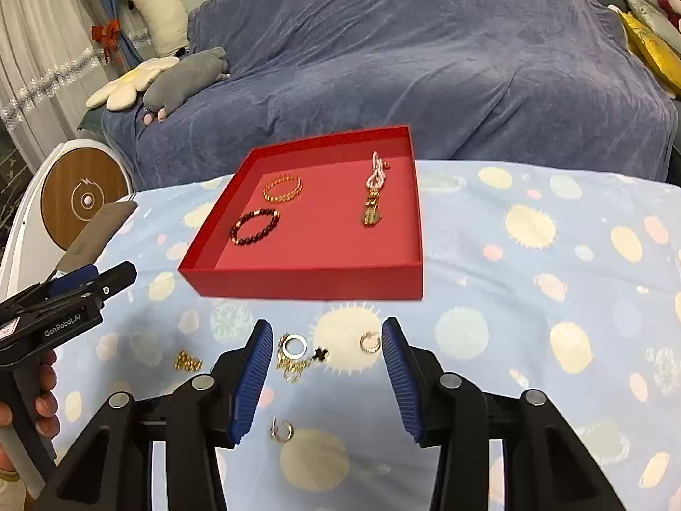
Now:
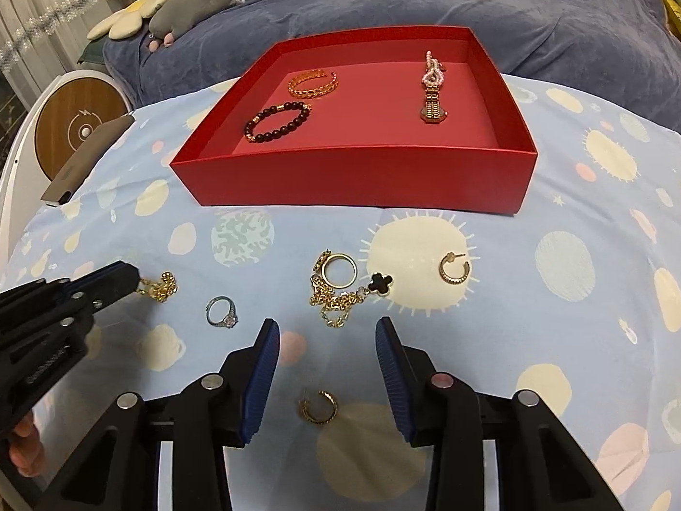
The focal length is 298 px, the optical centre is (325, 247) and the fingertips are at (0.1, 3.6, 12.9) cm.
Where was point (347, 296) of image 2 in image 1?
[299, 363]
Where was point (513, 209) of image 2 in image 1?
[419, 296]
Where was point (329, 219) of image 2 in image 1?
[289, 311]
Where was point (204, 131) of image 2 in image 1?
[200, 241]
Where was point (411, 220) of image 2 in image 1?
[343, 310]
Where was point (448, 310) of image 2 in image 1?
[364, 371]
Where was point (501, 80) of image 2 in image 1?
[416, 193]
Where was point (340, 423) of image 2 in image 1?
[296, 441]
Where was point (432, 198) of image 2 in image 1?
[359, 293]
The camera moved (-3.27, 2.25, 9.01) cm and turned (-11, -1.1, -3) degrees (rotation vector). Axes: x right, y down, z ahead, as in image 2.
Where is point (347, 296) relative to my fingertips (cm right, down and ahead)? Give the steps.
In image 1: (299, 363)
Lens distortion: small
Corrected for the turn = (299, 363) rotated by (11, 1.1, 3) degrees = (302, 300)
Parallax in x = 302 − 347 = -45 px
Pixels from centre = 302 − 325 = -23 px
Depth = (focal length × move right − pixels from centre × move ahead) / parallax = (298 × (-3.27) − (-23) × 9.01) / (-45) = (-974.46 − (-207.23)) / (-45) = -767.23 / (-45) = 17.0 cm
Right of the camera = (x − centre x) × depth / focal length = (347 − 325) × 17.0 / 298 = 1.3 cm
Down from the camera = (y − centre y) × depth / focal length = (296 − 247) × 17.0 / 298 = 2.8 cm
From the fingertips = (right, down, depth) − fingertips = (1.3, 2.8, 17.0) − (0.1, 3.6, 12.9) = (1.2, -0.8, 4.1) cm
Is that point where the fingertips would close? no
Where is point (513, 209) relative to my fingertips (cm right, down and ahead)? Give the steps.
In image 1: (419, 296)
Lens distortion: too large to triangulate
Depth ≈ 15.5 cm
Right of the camera ≈ 11.5 cm
Down from the camera ≈ -2.3 cm
From the fingertips = (right, down, depth) − fingertips = (11.5, -2.3, 15.5) − (0.1, 3.6, 12.9) = (11.4, -5.9, 2.6) cm
Is that point where the fingertips would close? no
